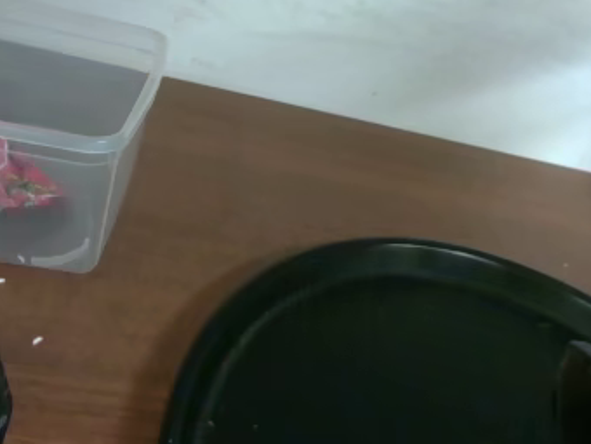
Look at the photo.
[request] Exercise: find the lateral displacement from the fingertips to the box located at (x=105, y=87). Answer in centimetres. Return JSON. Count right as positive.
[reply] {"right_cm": -14.4}
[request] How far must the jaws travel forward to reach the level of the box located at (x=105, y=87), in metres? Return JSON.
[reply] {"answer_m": 0.357}
